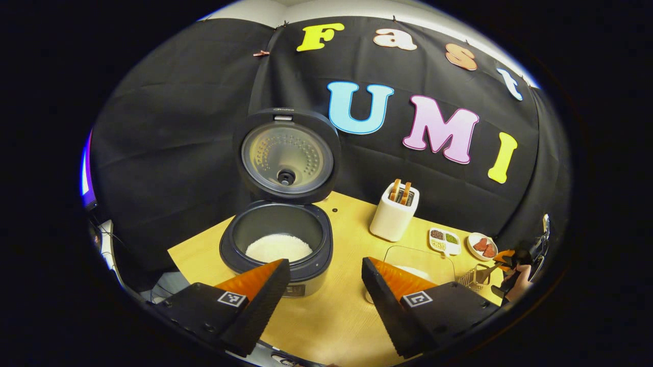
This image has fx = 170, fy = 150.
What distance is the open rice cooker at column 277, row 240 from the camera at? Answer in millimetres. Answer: The open rice cooker at column 277, row 240 sits about 411 millimeters away.
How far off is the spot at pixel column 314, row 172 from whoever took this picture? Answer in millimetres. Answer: Roughly 365 millimeters.
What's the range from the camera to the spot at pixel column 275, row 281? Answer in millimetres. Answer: About 103 millimeters.
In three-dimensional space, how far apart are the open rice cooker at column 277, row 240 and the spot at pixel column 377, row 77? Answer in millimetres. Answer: Somewhere around 870 millimeters.
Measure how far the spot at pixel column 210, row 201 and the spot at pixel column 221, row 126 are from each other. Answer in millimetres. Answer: Around 507 millimeters, point to point.
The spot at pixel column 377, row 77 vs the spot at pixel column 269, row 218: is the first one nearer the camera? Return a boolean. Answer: False
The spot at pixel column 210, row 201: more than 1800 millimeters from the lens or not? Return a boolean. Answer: False
